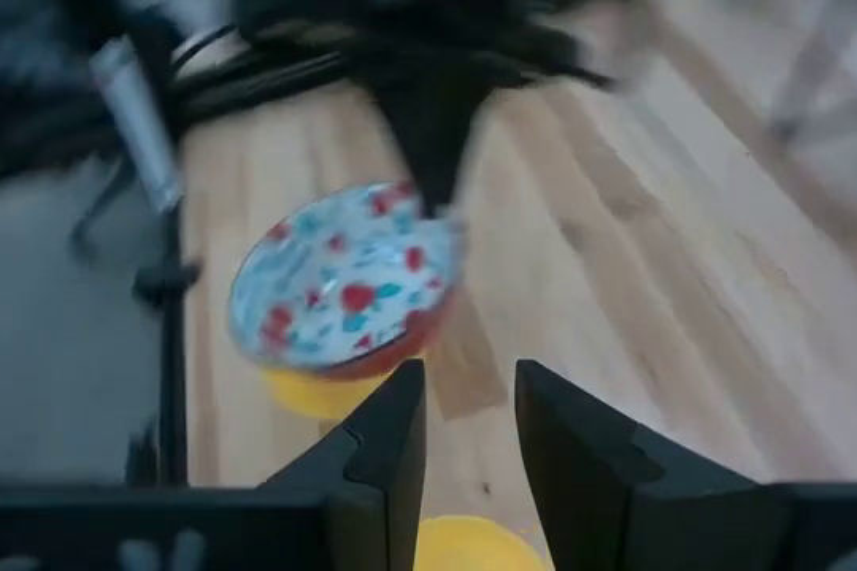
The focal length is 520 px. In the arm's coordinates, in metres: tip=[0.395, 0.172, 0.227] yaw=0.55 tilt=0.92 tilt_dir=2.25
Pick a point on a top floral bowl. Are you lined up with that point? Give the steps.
Top floral bowl: at (349, 272)
Where the gripper would land if lowered vertically: (504, 526)
Error right in the picture ≈ -0.074 m
Error up in the picture ≈ 0.119 m
Picture right, in the arm's axes = (cos(yaw), sin(yaw)) = (cos(0.55), sin(0.55)) = (0.853, 0.523)
Picture up, in the arm's axes = (-sin(yaw), cos(yaw)) = (-0.523, 0.853)
Move = error right × picture right + error up × picture up = -0.074 × (0.853, 0.523) + 0.119 × (-0.523, 0.853) = (-0.125, 0.063) m
Goal = tip + move = (0.395, 0.172) + (-0.125, 0.063) = (0.270, 0.235) m
Length of the move = √((-0.125)² + 0.063²) = 0.140 m
Lined up (within 0.02 m)? 0.140 ≥ 0.02, so no
